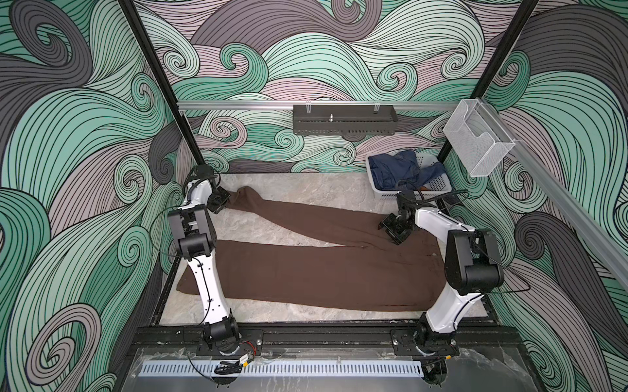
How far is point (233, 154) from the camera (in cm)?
119.2
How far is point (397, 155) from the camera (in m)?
1.193
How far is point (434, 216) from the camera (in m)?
0.640
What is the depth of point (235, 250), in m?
0.968
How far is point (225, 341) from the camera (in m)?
0.685
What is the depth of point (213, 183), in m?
0.824
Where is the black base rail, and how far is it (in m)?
(429, 336), 0.649 m
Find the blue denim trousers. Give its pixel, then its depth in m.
(399, 170), 1.148 m
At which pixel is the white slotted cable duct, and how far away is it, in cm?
(188, 367), 70.4 cm
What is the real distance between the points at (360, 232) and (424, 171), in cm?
47.8
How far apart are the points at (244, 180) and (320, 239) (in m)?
0.519
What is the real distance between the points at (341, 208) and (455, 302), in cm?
61.9
